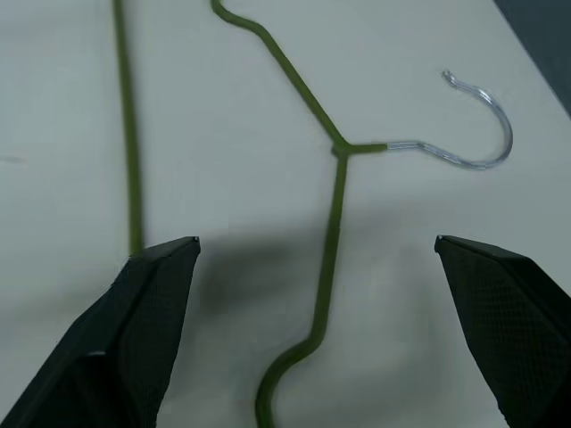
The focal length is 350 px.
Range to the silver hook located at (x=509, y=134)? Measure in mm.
Approximately 166 mm.
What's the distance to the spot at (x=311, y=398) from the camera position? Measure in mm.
It's roughly 104 mm from the lens.
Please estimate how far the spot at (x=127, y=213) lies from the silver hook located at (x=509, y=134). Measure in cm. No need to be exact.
It's about 17 cm.
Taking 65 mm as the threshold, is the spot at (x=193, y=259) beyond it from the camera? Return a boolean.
True
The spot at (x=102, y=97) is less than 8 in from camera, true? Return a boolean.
True
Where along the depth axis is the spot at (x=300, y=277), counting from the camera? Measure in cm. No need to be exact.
The depth is 12 cm.
